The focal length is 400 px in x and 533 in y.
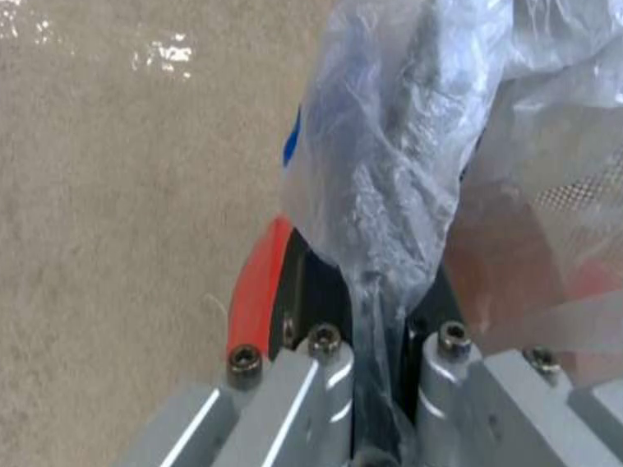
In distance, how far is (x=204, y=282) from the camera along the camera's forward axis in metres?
0.427

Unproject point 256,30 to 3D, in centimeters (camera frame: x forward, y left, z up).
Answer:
(47.8, 6.4, 17.9)

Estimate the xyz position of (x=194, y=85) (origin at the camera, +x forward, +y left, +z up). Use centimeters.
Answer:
(45.1, 12.9, 12.3)

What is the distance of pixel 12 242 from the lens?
389mm

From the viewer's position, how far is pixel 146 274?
41.4cm

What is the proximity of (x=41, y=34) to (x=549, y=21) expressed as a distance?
47.4cm

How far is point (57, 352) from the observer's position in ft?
1.267

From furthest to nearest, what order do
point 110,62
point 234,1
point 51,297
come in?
point 234,1
point 110,62
point 51,297

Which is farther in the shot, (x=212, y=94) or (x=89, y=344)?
(x=212, y=94)

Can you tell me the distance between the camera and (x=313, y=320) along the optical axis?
10.0cm

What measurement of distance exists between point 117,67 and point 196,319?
0.217 meters

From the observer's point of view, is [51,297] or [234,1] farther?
[234,1]

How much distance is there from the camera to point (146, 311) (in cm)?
41.0

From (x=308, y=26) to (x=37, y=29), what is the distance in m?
0.288

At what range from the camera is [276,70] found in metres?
0.478

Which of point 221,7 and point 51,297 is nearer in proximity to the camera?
point 51,297

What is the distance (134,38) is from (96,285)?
20.2cm

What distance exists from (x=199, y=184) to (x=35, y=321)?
0.181m

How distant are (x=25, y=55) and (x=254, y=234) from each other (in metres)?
0.264

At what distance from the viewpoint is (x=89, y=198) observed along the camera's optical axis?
1.346 feet

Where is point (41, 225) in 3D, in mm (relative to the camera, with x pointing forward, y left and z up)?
(397, 262, 6)

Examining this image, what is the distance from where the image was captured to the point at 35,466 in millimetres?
370

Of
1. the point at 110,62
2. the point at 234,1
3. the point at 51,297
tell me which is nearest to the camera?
the point at 51,297
